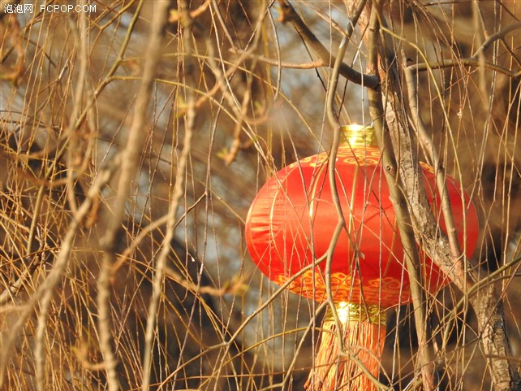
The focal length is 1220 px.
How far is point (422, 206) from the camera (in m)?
1.80
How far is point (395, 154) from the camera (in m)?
1.83
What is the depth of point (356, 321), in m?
2.15
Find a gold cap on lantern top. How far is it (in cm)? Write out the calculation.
Position in the image: (359, 136)
Edge pixels: (341, 133), (376, 139)
Size in the image = √((376 - 341)² + (139 - 133)²) = 36 px
Real size ≈ 6.0 cm
Depth = focal length · real size / size in the image = 1220 · 6.0 / 36 = 203.3 cm
